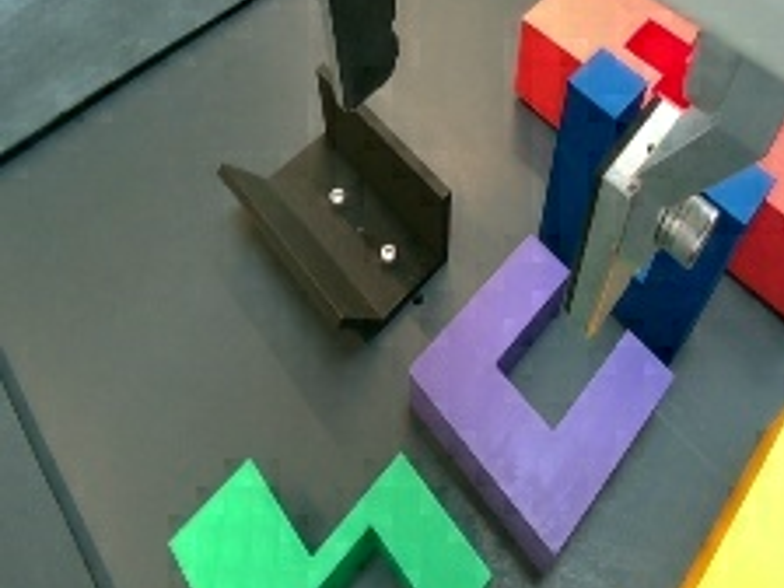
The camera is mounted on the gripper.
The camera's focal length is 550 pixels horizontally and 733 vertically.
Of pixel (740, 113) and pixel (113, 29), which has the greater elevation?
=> pixel (740, 113)
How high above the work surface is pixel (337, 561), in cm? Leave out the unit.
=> 3.0
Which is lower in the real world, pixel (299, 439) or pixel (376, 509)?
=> pixel (299, 439)
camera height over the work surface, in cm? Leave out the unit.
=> 28.5
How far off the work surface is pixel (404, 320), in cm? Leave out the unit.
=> 0.0
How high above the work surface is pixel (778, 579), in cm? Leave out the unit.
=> 3.7
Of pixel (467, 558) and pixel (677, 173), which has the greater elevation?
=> pixel (677, 173)
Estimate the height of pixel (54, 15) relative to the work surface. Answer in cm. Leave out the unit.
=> 4.0
